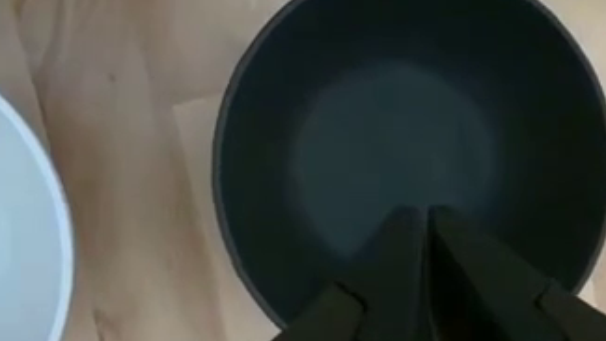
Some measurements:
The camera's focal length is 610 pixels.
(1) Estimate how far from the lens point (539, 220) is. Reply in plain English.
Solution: Looking through the camera, point (539, 220) is about 242 millimeters away.
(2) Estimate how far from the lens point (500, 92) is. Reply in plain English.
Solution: Looking through the camera, point (500, 92) is about 253 millimeters away.
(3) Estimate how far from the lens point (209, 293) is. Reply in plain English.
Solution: Looking through the camera, point (209, 293) is about 279 millimeters away.
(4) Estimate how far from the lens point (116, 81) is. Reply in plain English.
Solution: Looking through the camera, point (116, 81) is about 271 millimeters away.
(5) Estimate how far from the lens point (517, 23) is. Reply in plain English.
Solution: Looking through the camera, point (517, 23) is about 225 millimeters away.
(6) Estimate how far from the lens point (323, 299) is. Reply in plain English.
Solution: Looking through the camera, point (323, 299) is about 72 millimeters away.
